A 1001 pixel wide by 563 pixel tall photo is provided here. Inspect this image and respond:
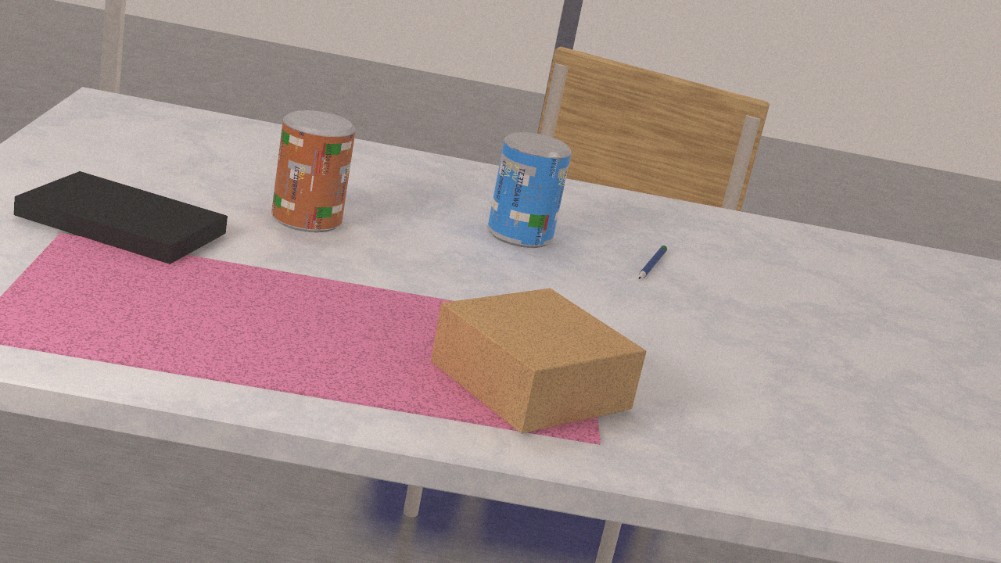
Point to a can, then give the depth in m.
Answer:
[529,189], 1.376 m

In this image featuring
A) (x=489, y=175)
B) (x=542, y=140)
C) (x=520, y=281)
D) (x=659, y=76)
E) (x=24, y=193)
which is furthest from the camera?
(x=659, y=76)

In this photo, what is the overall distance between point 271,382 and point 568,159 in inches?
19.57

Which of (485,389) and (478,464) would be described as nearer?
(478,464)

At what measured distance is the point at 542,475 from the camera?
965mm

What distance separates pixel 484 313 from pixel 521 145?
0.344 m

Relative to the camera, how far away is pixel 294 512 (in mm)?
2383

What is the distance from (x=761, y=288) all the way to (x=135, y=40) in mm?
4355

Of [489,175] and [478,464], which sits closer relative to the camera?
[478,464]

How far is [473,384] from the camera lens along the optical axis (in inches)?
41.56

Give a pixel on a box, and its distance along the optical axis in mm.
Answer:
[536, 358], 1013 mm

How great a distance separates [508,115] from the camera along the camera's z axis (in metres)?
5.270

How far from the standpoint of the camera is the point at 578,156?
2.523 meters

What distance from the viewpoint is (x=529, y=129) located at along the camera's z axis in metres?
5.129

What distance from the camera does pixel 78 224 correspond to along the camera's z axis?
1204 mm

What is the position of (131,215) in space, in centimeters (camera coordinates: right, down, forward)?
(-35.0, -6.3, 122.5)

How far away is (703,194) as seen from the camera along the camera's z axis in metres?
2.452

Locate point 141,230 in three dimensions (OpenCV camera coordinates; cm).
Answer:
(-33.2, -4.7, 119.6)

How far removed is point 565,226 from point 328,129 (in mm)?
330
